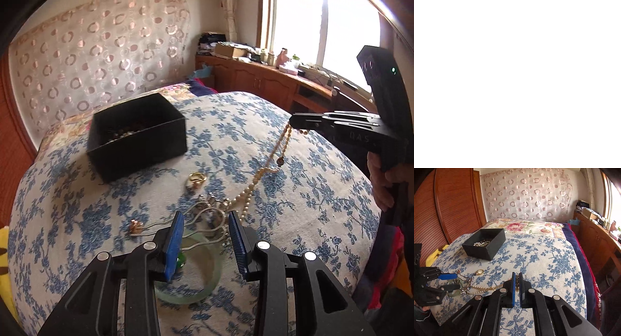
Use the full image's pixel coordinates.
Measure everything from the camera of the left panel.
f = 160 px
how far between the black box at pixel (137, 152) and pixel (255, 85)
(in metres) 1.509 m
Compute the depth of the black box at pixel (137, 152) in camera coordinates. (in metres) 0.181 m
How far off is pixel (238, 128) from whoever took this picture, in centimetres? 27.7 cm
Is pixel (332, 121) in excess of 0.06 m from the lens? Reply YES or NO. YES
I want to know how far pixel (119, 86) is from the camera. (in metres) 1.531 m
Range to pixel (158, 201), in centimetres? 17.3 cm
